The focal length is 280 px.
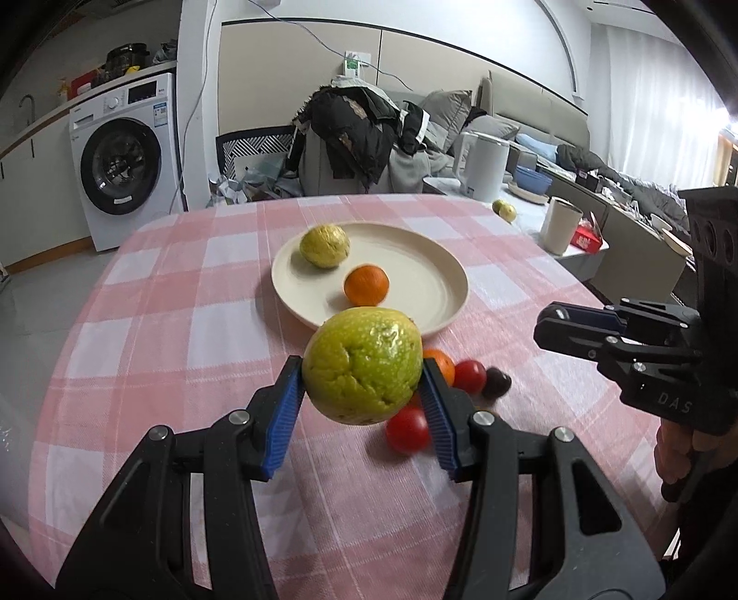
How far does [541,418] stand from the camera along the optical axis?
179 mm

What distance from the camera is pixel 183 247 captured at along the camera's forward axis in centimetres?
33.6

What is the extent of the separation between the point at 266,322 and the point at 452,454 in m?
0.209

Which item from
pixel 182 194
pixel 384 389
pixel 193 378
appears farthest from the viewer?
pixel 182 194

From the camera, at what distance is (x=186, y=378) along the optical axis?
186 mm

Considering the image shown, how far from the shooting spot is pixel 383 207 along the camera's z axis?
0.481 m

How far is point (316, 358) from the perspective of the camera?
10.5 centimetres

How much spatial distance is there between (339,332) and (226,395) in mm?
133

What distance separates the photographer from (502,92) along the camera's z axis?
5.472 ft

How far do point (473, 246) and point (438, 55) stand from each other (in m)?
2.010

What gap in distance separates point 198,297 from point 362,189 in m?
1.034

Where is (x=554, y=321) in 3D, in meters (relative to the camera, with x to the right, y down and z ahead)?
(0.112, 0.019, 0.136)

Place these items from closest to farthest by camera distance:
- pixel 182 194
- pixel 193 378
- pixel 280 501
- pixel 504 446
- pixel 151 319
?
pixel 504 446
pixel 280 501
pixel 193 378
pixel 151 319
pixel 182 194

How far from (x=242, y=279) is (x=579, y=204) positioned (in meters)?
1.350

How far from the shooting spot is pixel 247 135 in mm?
1497

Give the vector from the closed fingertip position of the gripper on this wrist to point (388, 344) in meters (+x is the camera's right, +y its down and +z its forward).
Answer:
(0.010, -0.015, -0.028)

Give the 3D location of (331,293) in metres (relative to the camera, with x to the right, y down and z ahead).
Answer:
(-0.029, 0.004, 0.280)

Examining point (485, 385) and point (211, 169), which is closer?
point (485, 385)

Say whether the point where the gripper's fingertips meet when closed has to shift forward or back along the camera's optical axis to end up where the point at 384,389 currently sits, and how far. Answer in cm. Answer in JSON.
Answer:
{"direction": "back", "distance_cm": 3.3}

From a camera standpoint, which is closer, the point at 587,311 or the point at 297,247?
the point at 587,311

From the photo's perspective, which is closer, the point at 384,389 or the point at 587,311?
the point at 384,389

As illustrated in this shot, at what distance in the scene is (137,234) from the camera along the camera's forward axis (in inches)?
14.26

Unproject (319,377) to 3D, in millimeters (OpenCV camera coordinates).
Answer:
(-15, 33, 102)

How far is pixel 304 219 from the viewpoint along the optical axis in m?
0.420

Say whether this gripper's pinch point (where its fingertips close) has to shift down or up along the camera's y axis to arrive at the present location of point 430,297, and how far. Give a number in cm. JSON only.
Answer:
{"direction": "up", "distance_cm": 2.7}

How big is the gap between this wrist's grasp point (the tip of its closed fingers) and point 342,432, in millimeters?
74

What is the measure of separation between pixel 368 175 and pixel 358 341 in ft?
3.727
